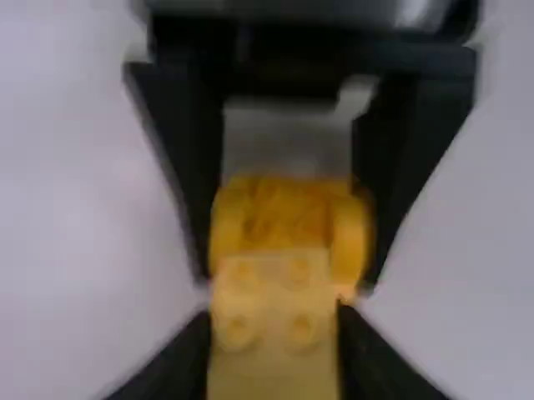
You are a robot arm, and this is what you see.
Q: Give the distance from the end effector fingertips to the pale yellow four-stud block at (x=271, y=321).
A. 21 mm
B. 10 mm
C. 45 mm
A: B.
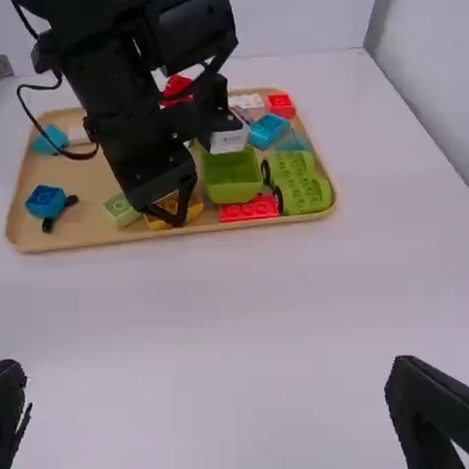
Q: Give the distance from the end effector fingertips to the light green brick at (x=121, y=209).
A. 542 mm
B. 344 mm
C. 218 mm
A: B.
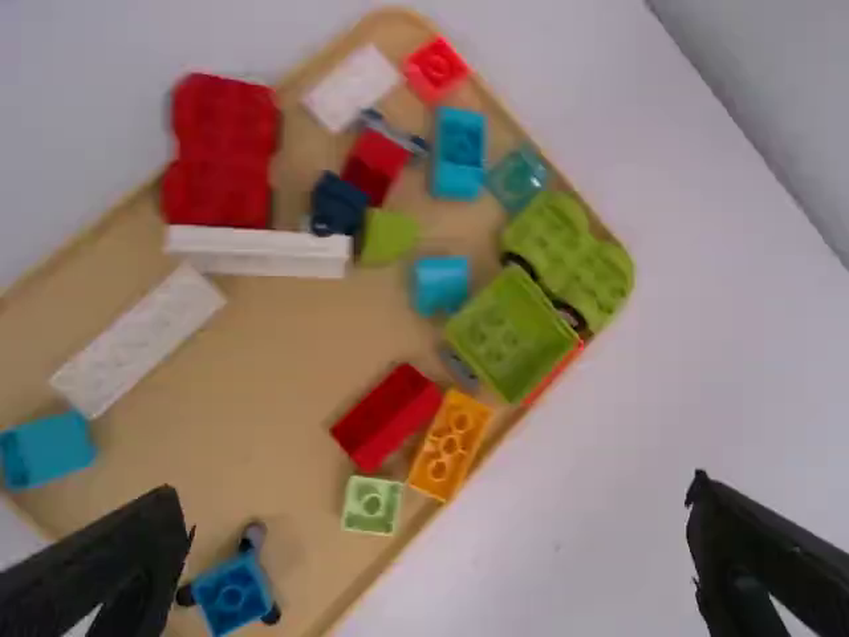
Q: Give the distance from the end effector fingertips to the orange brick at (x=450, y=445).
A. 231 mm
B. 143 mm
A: A.
